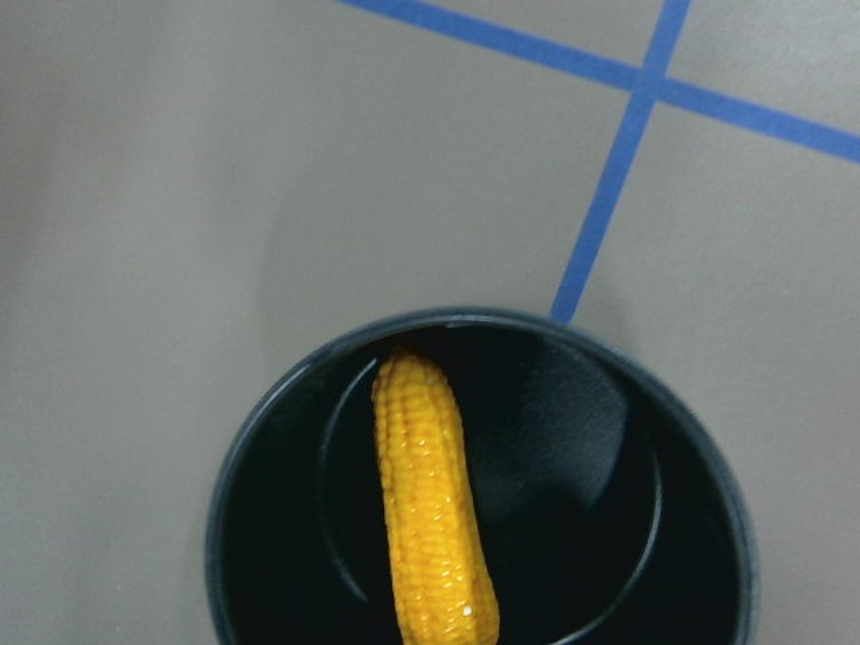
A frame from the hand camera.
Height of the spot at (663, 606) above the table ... 3 cm
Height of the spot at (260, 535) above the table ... 6 cm
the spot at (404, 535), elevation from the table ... 5 cm
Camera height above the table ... 27 cm
